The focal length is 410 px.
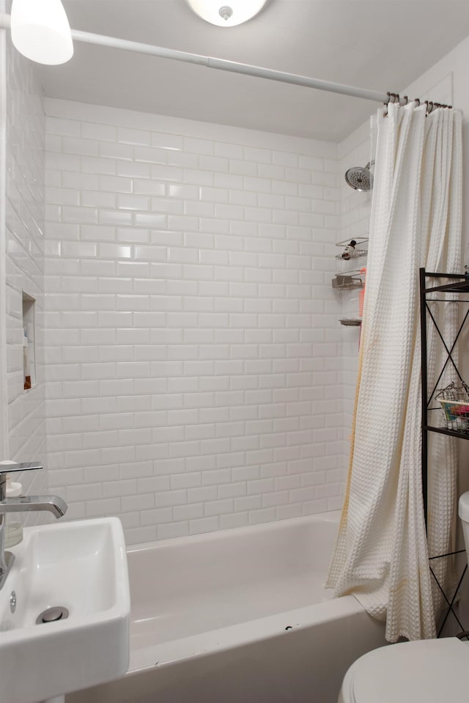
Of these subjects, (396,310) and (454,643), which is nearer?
(454,643)

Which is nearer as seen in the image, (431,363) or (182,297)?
(431,363)

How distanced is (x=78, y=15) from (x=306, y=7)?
883 mm

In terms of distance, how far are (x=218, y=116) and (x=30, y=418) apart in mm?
1870

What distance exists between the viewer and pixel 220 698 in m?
1.44

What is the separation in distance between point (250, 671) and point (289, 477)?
1.13 meters

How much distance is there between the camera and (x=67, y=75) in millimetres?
1928

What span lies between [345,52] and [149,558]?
8.57ft

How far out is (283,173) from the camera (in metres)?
2.50

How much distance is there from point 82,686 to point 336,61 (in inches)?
92.3

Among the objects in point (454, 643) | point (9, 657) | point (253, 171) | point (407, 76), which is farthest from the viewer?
point (253, 171)

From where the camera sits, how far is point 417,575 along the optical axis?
155 centimetres

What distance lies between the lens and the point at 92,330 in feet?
7.11

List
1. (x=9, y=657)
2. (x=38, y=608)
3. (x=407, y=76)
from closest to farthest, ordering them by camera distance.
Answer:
1. (x=9, y=657)
2. (x=38, y=608)
3. (x=407, y=76)

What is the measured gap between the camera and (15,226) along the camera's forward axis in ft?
4.69

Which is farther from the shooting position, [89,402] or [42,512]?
[89,402]

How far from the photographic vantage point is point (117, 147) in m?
2.18

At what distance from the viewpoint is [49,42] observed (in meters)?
1.04

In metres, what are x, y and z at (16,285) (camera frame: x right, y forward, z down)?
(-0.76, 1.42, -0.23)

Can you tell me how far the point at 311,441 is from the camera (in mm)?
2561

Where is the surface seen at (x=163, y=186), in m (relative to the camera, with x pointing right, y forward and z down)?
(-0.40, 2.26, -0.91)

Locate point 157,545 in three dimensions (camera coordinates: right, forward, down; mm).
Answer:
(-417, 2199, 1043)

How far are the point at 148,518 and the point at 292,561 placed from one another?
0.88m
